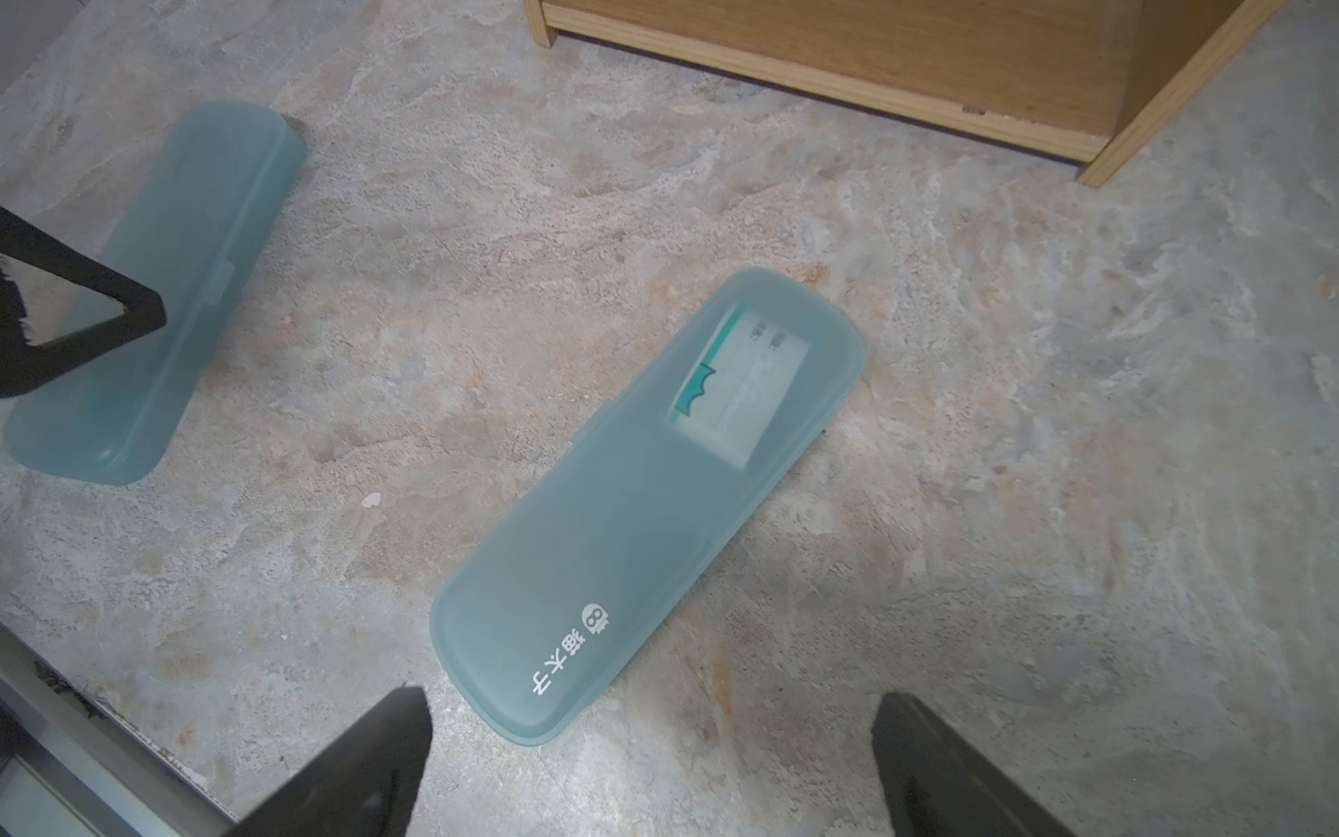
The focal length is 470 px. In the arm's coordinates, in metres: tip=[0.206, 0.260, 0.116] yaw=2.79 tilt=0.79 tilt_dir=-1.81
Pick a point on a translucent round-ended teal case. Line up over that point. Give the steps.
Translucent round-ended teal case: at (602, 547)
Where the gripper would land: (684, 653)
Offset right in the image ~ -0.032 m
Offset up in the image ~ 0.038 m
Image right, in the arm's axes = (cos(yaw), sin(yaw)) = (cos(2.79), sin(2.79)) = (-0.939, 0.344)
Image up, in the arm's axes = (-sin(yaw), cos(yaw)) = (-0.344, -0.939)
Move = offset right * image right + offset up * image up = -0.032 * (-0.939, 0.344) + 0.038 * (-0.344, -0.939) = (0.017, -0.047) m
New position = tip + move = (0.206, 0.260) + (0.017, -0.047) = (0.223, 0.213) m
Distance to move = sqrt(0.017**2 + (-0.047)**2) = 0.050 m
Lined up before moving (within 0.02 m)? 0.050 >= 0.02, so no
